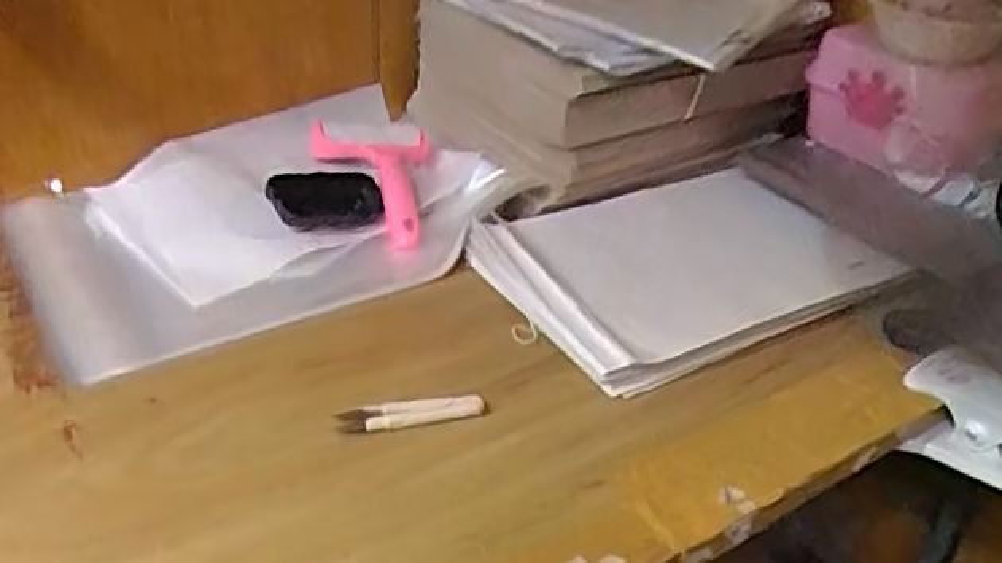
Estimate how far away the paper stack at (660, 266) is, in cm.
77.8
